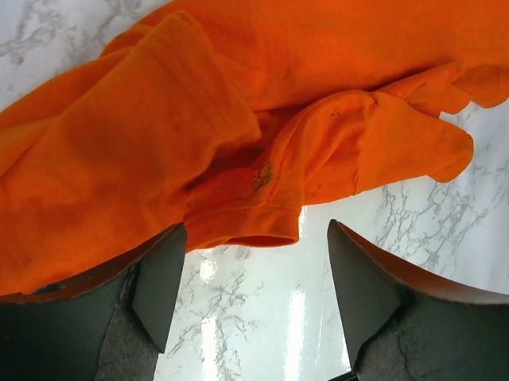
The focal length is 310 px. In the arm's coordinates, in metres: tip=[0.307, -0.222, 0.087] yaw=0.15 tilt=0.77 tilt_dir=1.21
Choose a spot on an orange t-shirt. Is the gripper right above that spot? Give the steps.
Orange t-shirt: at (225, 115)
Where the gripper would land: (226, 208)
Error right in the picture ~ -0.005 m
Error up in the picture ~ 0.053 m
Picture right, in the arm's axes = (cos(yaw), sin(yaw)) = (cos(0.15), sin(0.15)) = (0.989, 0.149)
Picture up, in the arm's axes = (-sin(yaw), cos(yaw)) = (-0.149, 0.989)
Move = error right * picture right + error up * picture up = -0.005 * (0.989, 0.149) + 0.053 * (-0.149, 0.989) = (-0.013, 0.052) m
Target = tip + move = (0.307, -0.222) + (-0.013, 0.052) = (0.294, -0.170) m
Length of the move = sqrt((-0.013)**2 + 0.052**2) = 0.054 m
Lined up (within 0.02 m)? 0.054 >= 0.02, so no
